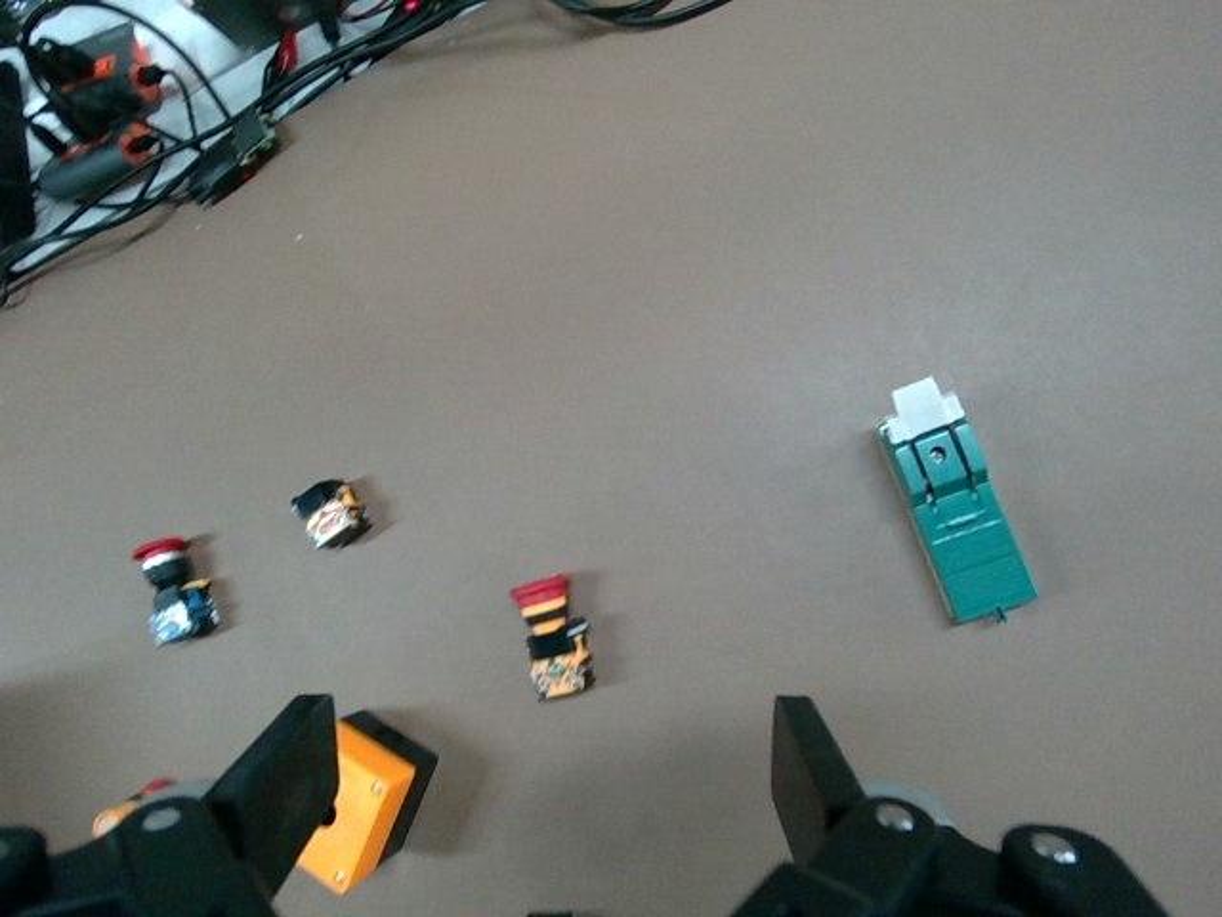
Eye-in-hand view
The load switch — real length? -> Estimated 5.5 inches.
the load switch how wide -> Roughly 1.7 inches.
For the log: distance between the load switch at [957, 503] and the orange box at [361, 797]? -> I get 15.6 inches.
